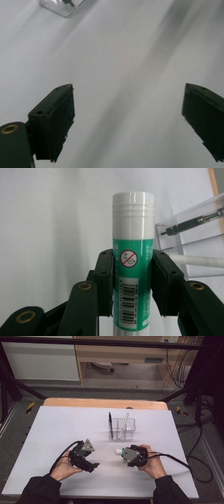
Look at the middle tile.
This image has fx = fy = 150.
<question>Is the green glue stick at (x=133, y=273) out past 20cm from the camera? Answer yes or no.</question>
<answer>no</answer>
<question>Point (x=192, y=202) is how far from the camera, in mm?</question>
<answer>304mm</answer>
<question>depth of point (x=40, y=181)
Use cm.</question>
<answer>15.1cm</answer>
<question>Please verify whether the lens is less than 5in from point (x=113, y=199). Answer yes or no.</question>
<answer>yes</answer>
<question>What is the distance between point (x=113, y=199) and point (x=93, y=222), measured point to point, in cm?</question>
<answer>9.3cm</answer>
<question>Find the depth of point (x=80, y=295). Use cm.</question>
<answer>6.3cm</answer>
